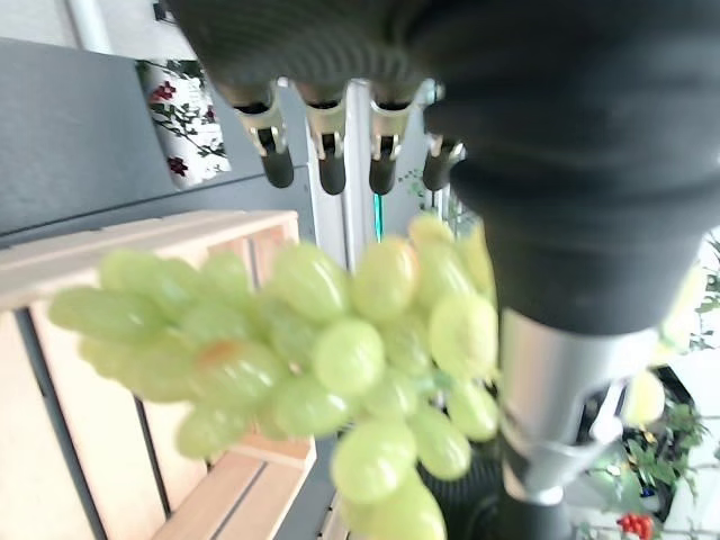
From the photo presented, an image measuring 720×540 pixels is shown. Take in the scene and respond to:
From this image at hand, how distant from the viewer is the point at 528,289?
6.5cm

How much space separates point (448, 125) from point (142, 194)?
16.04 inches

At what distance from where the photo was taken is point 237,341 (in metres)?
0.12

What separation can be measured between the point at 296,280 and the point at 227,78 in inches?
2.26

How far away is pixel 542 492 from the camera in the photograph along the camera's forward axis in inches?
3.76

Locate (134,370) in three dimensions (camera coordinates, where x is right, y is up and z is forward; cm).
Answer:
(-8.4, -2.8, 12.6)

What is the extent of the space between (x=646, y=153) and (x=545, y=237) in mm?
16

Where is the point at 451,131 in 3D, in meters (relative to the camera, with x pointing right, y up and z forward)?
(0.015, 0.029, 0.063)

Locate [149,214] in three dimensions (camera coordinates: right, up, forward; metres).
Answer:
(-0.236, 0.084, 0.380)

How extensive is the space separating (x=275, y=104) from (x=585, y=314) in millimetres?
117

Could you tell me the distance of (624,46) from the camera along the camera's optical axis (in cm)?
4.1

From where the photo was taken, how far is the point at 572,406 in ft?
0.24

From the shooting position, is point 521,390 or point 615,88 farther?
point 521,390

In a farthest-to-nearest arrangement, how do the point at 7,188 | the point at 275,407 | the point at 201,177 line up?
the point at 201,177 → the point at 7,188 → the point at 275,407

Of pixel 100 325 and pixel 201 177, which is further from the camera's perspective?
pixel 201 177

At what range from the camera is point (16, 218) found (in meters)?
0.27

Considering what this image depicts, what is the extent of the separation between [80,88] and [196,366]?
1.145 ft

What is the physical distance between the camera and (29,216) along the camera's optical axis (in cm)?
27.7

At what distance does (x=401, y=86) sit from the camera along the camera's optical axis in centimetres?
11.5

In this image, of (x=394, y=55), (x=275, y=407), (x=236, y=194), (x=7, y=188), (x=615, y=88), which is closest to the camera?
(x=615, y=88)

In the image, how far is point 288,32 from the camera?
64mm

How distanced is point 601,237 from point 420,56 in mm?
41
